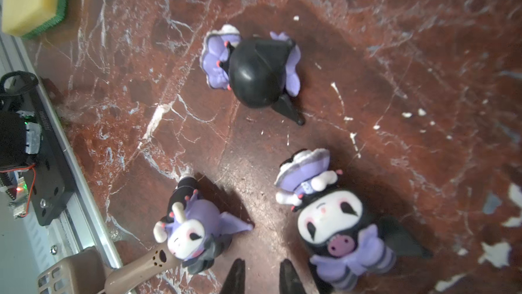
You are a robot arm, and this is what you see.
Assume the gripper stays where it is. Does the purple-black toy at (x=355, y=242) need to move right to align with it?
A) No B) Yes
A
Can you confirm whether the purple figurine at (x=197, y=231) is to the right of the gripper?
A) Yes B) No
B
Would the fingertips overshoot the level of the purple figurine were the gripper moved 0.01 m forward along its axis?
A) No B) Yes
A
